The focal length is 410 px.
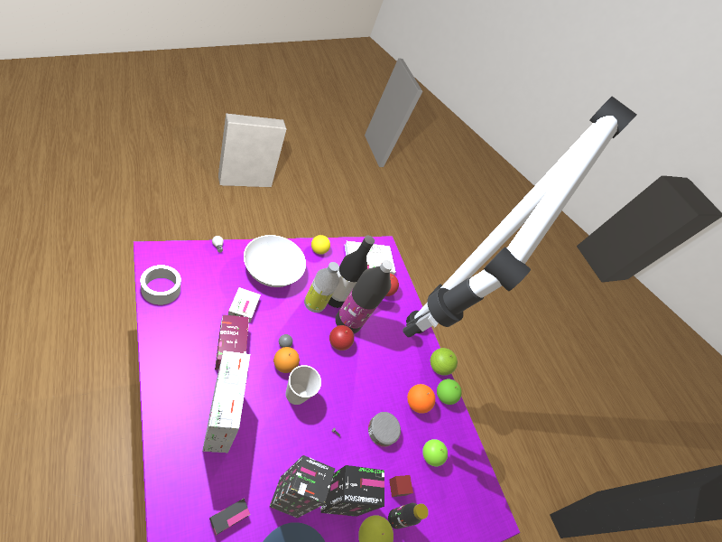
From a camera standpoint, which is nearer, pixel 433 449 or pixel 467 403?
pixel 433 449

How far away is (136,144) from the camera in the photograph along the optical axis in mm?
2314

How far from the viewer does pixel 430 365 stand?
4.259ft

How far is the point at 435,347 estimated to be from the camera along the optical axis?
1.367m

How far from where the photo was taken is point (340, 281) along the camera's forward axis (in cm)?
121.8

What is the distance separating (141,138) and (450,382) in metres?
2.173

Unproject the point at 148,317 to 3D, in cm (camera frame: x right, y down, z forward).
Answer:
(-55.9, 12.2, 108.8)

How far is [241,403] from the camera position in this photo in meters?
0.849

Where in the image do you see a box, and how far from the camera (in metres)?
[355, 491], 0.859 metres

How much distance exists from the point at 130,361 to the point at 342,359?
978mm

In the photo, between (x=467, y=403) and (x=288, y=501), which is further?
(x=467, y=403)

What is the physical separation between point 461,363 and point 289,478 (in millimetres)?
1553

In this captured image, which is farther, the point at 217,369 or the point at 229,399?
the point at 217,369

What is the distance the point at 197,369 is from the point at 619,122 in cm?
109.4

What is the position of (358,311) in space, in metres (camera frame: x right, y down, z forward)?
(-0.006, 0.114, 1.175)

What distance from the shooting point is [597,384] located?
251.4 cm

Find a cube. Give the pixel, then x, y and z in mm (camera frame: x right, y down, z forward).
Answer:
(401, 486), at (100, 536, 1029)

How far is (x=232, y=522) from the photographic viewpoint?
2.882 ft

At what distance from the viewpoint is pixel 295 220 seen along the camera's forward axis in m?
2.407
